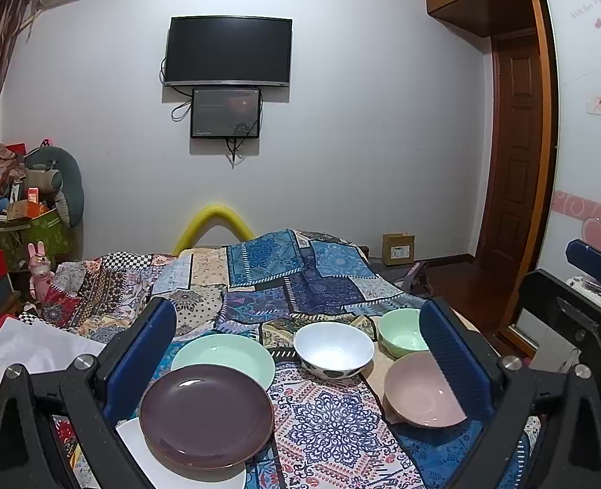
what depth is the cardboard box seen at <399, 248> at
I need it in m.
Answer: 1.734
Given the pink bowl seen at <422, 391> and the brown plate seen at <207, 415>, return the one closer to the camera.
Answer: brown plate
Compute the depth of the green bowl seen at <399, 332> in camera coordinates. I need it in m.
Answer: 0.581
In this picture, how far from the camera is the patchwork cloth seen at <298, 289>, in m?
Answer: 0.849
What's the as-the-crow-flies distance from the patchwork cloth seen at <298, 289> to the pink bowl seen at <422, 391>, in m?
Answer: 0.490
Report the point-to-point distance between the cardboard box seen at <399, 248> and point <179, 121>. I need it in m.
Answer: 1.505
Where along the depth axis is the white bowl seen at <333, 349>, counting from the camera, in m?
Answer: 0.534
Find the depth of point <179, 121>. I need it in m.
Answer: 1.464
